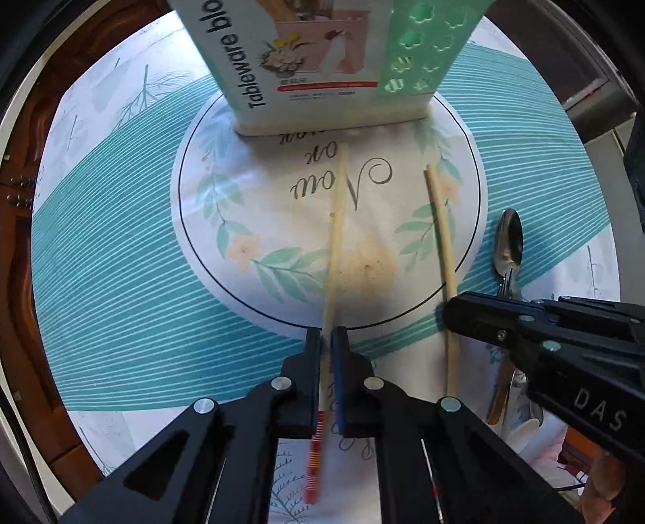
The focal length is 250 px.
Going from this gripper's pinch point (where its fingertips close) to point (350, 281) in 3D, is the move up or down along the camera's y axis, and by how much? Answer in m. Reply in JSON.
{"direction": "up", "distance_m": 0.031}

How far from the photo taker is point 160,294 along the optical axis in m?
0.129

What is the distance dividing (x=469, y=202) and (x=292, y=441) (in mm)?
184

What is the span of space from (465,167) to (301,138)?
105mm

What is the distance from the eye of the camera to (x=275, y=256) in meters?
0.130

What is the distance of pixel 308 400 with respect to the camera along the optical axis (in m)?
0.075

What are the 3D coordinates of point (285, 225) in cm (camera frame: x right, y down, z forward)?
(-1.9, -2.6, 13.0)

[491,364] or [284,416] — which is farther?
[491,364]

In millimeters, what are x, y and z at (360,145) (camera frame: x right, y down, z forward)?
(23, -75, 131)

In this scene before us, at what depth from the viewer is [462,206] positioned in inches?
5.11

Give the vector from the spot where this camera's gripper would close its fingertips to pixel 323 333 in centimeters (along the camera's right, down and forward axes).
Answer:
(0.2, -0.4, -0.2)

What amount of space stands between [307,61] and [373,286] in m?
0.114

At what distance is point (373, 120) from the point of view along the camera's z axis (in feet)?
0.407

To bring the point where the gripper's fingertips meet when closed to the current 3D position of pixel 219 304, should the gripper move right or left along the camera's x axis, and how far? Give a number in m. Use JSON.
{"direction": "left", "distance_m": 0.056}

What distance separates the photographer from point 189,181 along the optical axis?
5.14 inches

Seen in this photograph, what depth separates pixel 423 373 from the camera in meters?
0.128

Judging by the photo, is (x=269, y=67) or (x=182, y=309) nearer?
(x=269, y=67)

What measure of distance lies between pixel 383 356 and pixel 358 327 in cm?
2.2

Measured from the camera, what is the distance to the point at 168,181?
13.1 centimetres

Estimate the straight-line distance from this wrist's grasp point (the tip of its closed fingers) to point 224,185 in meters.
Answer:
0.103

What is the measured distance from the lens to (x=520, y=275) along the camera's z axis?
0.422 ft

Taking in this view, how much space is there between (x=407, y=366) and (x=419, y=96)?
156 mm

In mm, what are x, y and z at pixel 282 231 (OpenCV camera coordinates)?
(-20, -23, 130)

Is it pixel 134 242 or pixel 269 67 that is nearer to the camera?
pixel 269 67

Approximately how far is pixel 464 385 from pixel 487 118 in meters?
0.195
